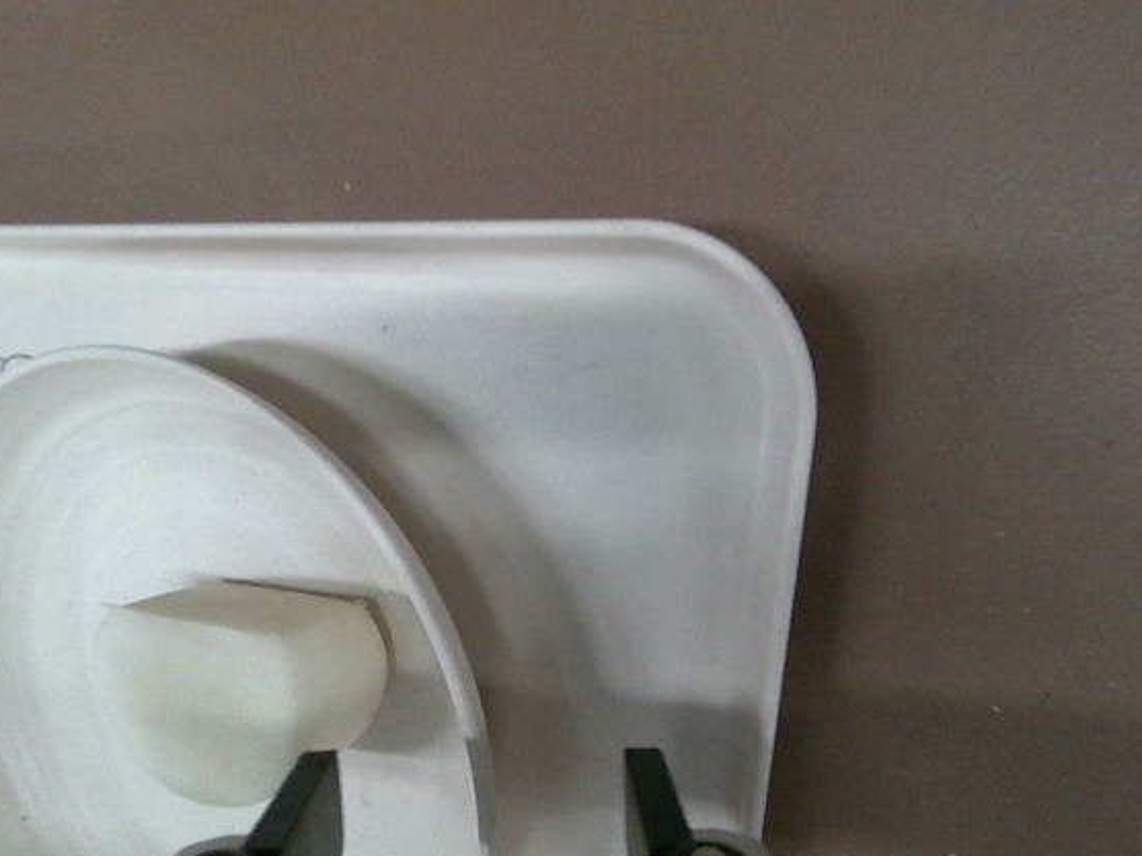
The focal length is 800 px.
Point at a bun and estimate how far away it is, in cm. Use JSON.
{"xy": [241, 688], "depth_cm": 16.2}
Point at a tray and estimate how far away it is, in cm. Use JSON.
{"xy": [693, 473], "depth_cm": 15.7}
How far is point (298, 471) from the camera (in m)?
0.187
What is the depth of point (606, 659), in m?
0.172
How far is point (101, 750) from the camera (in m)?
0.241
